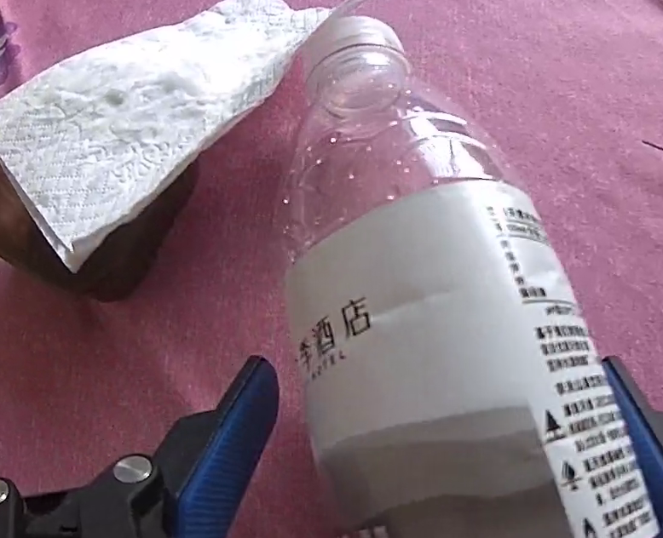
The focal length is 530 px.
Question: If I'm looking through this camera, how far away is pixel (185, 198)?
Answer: 16.7 centimetres

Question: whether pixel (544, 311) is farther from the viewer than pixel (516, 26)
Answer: no

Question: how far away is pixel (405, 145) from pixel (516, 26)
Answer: 13.2 centimetres

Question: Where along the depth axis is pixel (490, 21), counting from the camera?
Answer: 19.2 centimetres

